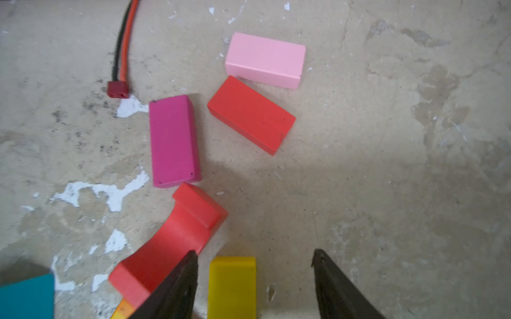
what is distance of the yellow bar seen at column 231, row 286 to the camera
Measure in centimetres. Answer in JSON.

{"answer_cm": 11}

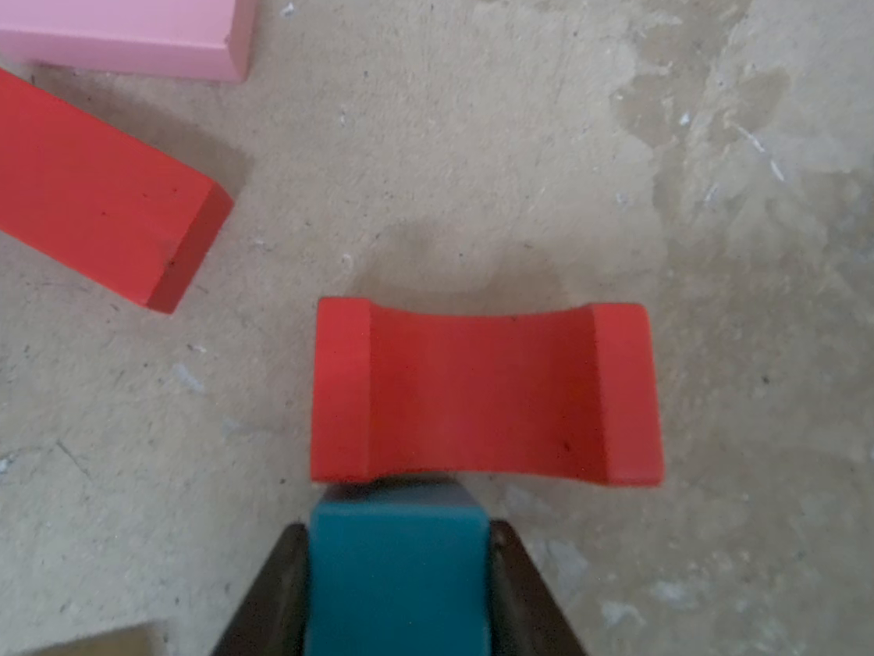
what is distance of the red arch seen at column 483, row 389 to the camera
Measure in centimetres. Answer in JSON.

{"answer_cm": 10}

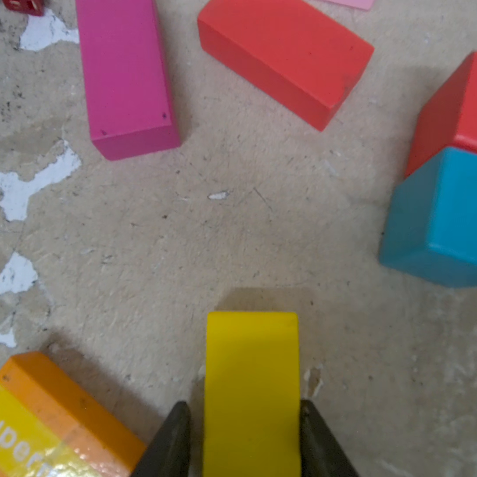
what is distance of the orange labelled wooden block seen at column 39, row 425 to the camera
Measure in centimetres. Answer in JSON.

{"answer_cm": 9}

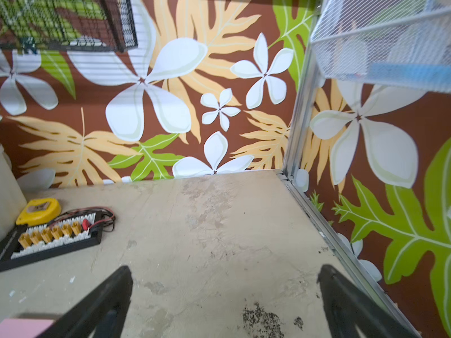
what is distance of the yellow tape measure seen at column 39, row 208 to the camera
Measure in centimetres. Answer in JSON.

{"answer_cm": 36}

